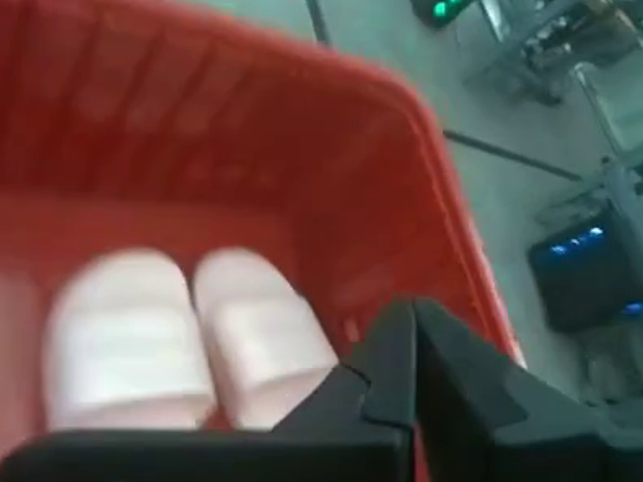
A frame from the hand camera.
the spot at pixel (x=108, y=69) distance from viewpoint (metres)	0.3
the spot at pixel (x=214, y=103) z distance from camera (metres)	0.4
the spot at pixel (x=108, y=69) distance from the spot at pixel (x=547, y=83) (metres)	3.6
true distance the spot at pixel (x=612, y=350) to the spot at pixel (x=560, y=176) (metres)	1.3
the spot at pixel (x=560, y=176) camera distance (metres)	3.5
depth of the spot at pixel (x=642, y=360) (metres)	2.5
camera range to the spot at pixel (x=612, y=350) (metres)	2.7
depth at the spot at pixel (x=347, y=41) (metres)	2.5
